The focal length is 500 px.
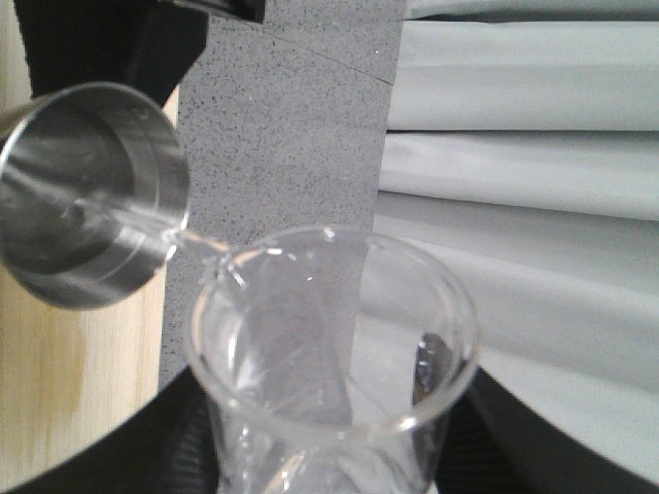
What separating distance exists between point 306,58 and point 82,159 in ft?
1.105

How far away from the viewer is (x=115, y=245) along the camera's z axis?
12.8 centimetres

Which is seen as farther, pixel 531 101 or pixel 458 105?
pixel 458 105

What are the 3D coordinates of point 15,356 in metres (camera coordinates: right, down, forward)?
(-0.160, 0.060, 0.256)

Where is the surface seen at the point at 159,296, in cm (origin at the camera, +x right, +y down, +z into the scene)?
(-11.2, 3.9, 32.4)

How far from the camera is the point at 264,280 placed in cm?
11.0

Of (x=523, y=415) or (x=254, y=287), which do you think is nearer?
(x=523, y=415)

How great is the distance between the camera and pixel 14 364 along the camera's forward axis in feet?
0.840

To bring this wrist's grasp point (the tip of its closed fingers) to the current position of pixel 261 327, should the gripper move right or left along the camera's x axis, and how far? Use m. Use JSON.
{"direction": "left", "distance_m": 0.017}

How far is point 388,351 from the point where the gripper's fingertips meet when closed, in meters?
0.014

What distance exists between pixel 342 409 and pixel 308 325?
2.8 cm

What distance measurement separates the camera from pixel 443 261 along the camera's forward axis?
552mm

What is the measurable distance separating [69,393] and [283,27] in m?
0.299

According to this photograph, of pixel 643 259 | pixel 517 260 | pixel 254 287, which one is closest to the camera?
pixel 254 287

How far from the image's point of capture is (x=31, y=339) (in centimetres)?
26.1

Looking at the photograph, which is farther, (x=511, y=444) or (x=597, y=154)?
(x=597, y=154)

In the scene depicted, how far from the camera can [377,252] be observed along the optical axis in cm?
11.1

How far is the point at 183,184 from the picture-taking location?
12.6 centimetres

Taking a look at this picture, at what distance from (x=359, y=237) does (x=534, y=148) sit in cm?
45.9

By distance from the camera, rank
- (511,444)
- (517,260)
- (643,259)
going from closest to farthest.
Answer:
(511,444) < (643,259) < (517,260)

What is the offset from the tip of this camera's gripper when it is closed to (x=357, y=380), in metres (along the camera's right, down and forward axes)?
(0.006, 0.005, 0.012)

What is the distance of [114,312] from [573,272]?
416 mm

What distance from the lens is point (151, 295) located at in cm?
31.9

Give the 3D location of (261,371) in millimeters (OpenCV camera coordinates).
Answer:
(-17, 32, 121)

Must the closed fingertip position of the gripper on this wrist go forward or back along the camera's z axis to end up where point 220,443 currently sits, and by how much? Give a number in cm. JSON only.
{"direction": "back", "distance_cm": 2.6}

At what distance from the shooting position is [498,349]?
55.2 centimetres

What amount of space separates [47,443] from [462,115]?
1.521 ft
